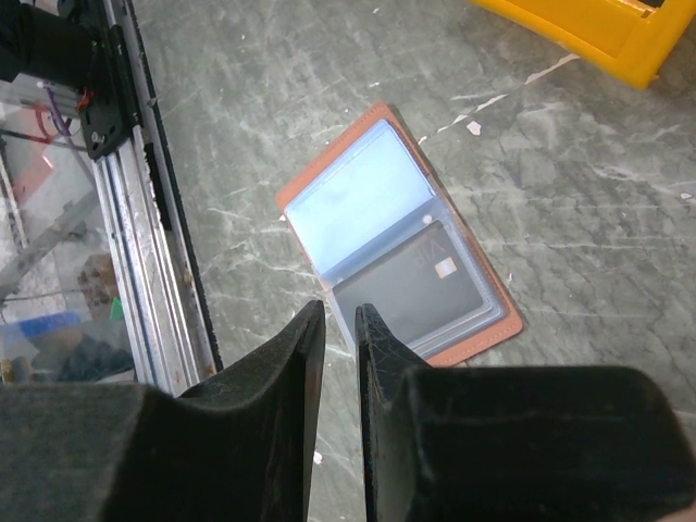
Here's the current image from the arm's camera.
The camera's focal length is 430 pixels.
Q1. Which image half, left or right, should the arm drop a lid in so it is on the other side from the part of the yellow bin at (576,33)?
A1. left

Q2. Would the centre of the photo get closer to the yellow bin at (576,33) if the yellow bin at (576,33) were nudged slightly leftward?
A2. yes

